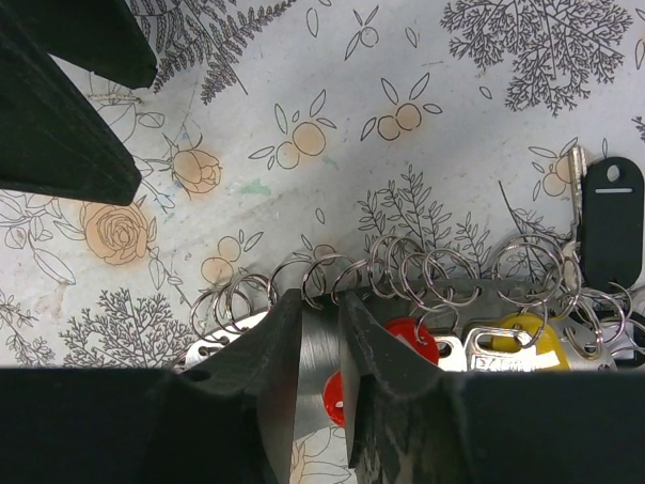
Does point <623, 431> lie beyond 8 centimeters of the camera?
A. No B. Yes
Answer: A
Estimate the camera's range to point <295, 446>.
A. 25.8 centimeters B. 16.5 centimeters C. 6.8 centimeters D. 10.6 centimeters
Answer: B
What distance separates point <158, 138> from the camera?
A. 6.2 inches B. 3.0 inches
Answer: A
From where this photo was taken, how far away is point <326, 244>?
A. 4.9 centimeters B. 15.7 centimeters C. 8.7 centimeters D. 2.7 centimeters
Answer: B
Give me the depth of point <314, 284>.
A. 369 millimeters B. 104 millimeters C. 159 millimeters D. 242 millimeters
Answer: C
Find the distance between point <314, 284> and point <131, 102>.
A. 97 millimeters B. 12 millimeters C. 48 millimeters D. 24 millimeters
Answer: A
